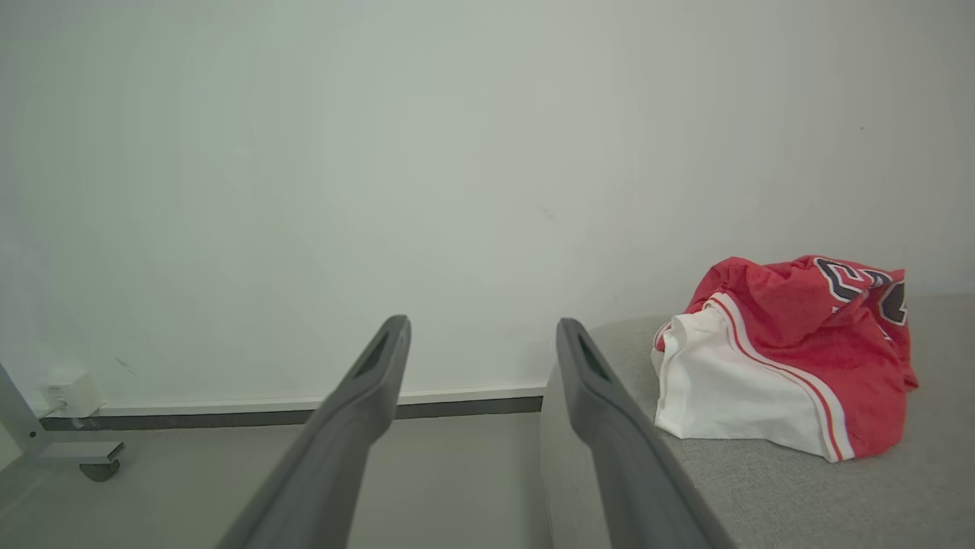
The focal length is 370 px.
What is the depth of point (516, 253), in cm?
66.7
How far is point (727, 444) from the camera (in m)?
0.28
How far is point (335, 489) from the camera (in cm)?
6.6
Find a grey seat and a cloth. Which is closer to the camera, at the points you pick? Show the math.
Grey seat: pixel (892, 500), depth: about 21.0 cm
Cloth: pixel (783, 349), depth: about 28.7 cm
Depths: 21.0 < 28.7
Closer: grey seat
